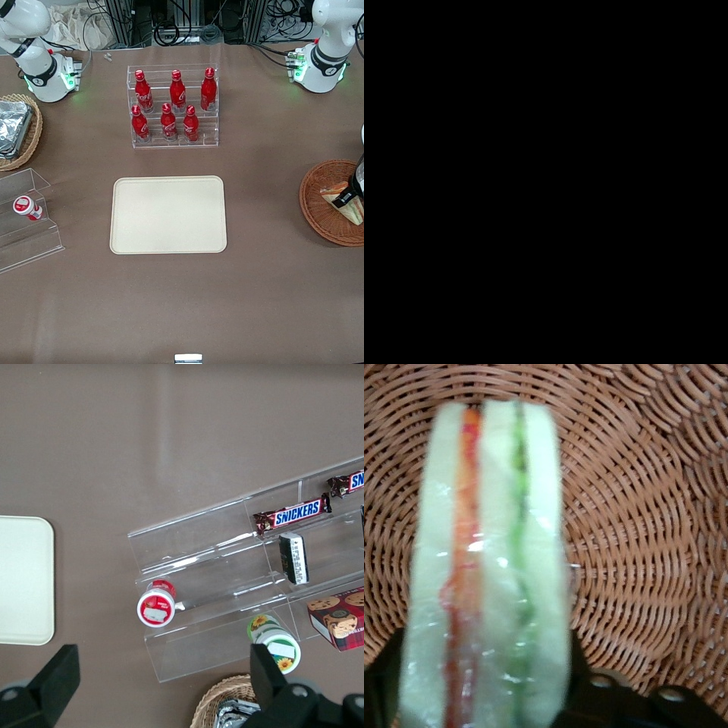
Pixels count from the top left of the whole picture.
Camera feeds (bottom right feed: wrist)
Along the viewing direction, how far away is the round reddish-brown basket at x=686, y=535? 19.5 centimeters.
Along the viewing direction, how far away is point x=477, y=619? 11.8 centimeters.
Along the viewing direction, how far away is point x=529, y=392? 17.1 centimeters.
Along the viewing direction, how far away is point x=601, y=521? 19.1 centimeters.
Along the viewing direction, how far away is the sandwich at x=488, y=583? 12.1 centimeters.
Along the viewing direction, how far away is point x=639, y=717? 10.5 centimeters.
